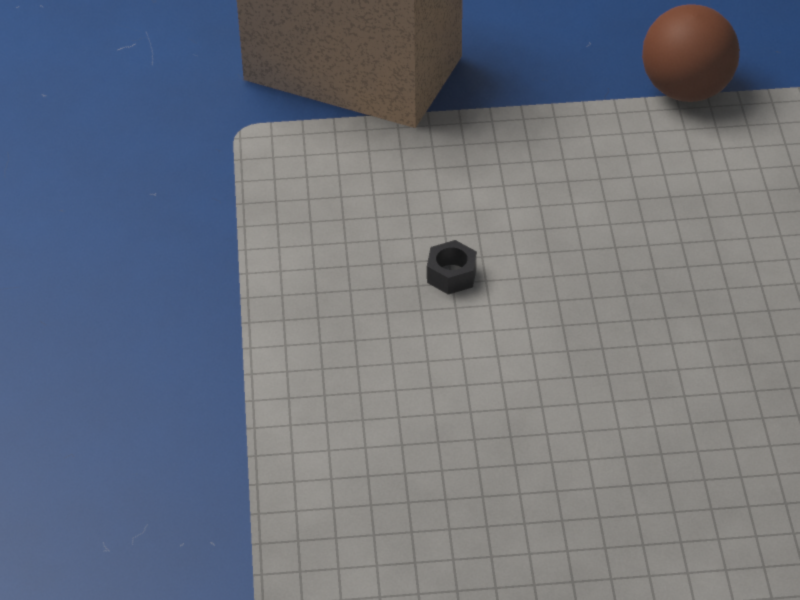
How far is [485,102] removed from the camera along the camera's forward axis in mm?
944

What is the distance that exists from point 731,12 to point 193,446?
1.152 ft

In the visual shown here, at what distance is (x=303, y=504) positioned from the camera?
2.581ft

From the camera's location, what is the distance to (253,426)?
81.3cm

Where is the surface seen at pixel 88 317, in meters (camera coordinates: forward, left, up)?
(0.855, 0.127, -0.007)

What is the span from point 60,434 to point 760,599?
0.273 metres

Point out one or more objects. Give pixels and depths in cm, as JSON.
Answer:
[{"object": "nut", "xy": [451, 257], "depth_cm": 87.0}]

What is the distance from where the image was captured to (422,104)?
0.930 meters

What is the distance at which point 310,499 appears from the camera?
0.788 m

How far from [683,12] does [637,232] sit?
0.106 m

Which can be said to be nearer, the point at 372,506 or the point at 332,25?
the point at 372,506

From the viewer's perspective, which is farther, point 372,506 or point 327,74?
point 327,74

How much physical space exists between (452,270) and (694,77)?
148 mm

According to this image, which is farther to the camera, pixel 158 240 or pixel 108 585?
pixel 158 240

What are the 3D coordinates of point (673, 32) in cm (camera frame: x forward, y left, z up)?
(91.4, -11.9, 11.6)

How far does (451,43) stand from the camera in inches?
37.17

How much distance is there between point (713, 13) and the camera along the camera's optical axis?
920mm

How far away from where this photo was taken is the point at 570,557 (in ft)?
2.520
